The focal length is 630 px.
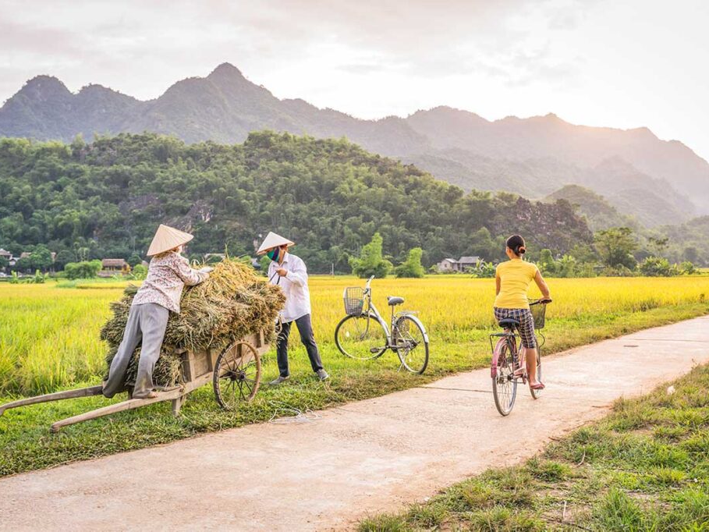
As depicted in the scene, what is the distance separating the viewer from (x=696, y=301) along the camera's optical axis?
2048 cm

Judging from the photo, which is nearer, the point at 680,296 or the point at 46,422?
the point at 46,422

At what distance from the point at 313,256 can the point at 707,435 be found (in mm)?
65266

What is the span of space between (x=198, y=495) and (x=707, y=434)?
142 inches

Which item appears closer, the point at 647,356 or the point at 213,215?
the point at 647,356

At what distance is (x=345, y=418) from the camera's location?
18.4 ft

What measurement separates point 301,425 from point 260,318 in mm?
1217

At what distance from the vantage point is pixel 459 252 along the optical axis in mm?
77910

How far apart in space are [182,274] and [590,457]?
351cm

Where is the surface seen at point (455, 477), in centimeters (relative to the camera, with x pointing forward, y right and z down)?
(397, 64, 135)

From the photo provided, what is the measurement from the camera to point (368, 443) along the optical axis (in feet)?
15.7

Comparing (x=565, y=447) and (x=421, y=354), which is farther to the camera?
(x=421, y=354)

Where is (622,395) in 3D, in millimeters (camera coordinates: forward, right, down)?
(5903, 2552, 1239)

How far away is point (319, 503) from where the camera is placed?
3.56m

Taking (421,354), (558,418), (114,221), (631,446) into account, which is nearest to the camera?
(631,446)

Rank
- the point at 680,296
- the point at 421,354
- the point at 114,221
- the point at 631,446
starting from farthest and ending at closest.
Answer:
1. the point at 114,221
2. the point at 680,296
3. the point at 421,354
4. the point at 631,446

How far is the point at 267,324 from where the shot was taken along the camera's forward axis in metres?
6.30

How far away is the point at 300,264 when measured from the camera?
7.10m

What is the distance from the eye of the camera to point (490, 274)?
4915 centimetres

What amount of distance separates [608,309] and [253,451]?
1413 centimetres

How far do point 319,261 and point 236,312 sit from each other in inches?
2468

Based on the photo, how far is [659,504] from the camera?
11.2ft

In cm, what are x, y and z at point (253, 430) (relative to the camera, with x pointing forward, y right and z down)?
(526, -84, 137)
